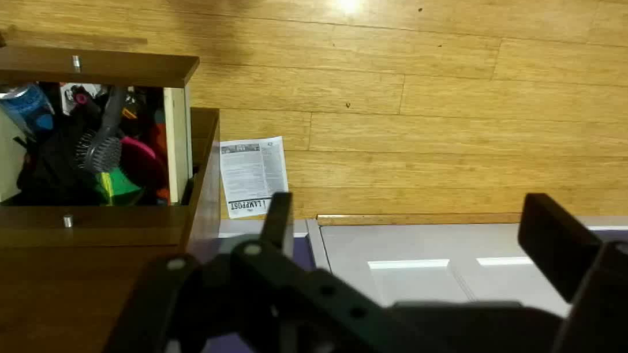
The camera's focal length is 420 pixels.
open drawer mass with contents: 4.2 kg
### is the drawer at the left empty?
No, the drawer is full of assorted items.

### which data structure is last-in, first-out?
A stack

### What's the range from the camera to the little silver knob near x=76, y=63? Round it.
70 cm

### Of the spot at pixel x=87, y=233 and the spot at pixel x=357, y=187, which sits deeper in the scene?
the spot at pixel x=357, y=187

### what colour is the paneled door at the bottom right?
The paneled door is white.

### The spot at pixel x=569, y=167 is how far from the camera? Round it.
162 cm

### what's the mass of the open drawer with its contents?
The open drawer and its contents have a mass of 4.2 kg.

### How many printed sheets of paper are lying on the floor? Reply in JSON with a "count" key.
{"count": 1}

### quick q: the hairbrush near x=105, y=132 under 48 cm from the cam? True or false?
false

